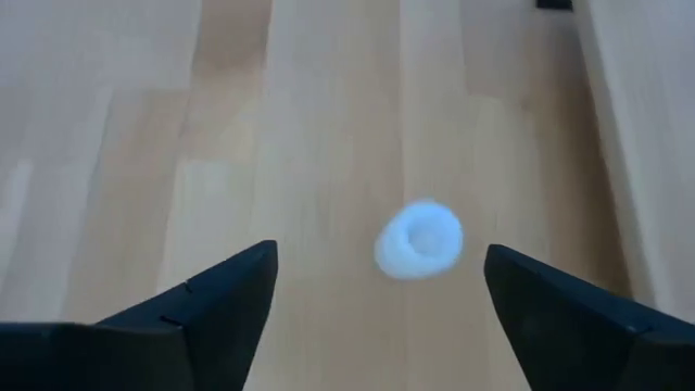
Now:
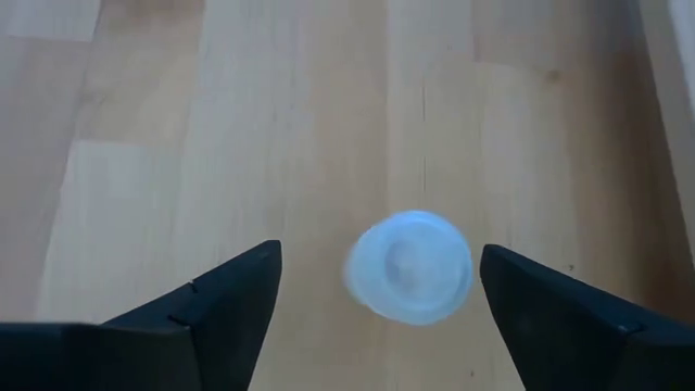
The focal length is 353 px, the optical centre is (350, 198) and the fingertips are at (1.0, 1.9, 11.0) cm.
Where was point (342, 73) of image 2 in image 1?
[367, 105]
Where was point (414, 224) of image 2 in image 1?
[423, 214]
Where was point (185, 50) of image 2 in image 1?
[254, 92]
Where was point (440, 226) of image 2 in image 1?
[440, 214]
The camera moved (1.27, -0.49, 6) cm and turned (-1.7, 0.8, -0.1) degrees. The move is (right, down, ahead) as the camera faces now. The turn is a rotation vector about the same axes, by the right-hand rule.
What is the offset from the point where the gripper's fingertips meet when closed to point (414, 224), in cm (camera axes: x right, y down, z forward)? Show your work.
In image 1: (423, 214)
Lens distortion: small
With the camera's turn undone = (423, 214) rotated by (1.7, -0.8, 0.1) degrees = (418, 204)
Disparity in y = 204 - 224 = -20 px
Pixels from centre = 204 - 198 = 6 px
Depth = (focal length · move down - pixels from centre · move ahead) / disparity = (353 · (-0.49) - 6 · 6) / (-20) = (-172.97 - 36) / (-20) = -208.97 / (-20) = 10.4 cm
Right of the camera = (x - centre x) · depth / focal length = (414 - 350) · 10.4 / 353 = 1.9 cm
Down from the camera = (y - centre y) · depth / focal length = (224 - 198) · 10.4 / 353 = 0.8 cm
Offset = (right, down, depth) - fingertips = (1.9, 0.8, 10.4) - (1.0, 1.9, 11.0) = (0.9, -1.1, -0.6) cm
If I closed now, would that point be between the fingertips? maybe
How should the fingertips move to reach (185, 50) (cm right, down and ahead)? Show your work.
In image 1: (254, 92)
Lens distortion: small
With the camera's turn undone = (254, 92) rotated by (1.7, -0.8, 0.1) degrees = (248, 80)
Disparity in x = 248 - 185 = 63 px
Pixels from centre = 248 - 350 = -102 px
Depth = (focal length · move right - pixels from centre · move ahead) / disparity = (353 · 1.27 - (-102) · 6) / 63 = (448.31 - (-612)) / 63 = 1060.31 / 63 = 16.8 cm
Right of the camera ≈ -8.0 cm
Down from the camera ≈ -7.1 cm
Offset = (right, down, depth) - fingertips = (-8.0, -7.1, 16.8) - (1.0, 1.9, 11.0) = (-9.0, -9.0, 5.8) cm
If I closed now, would that point be between the fingertips? no
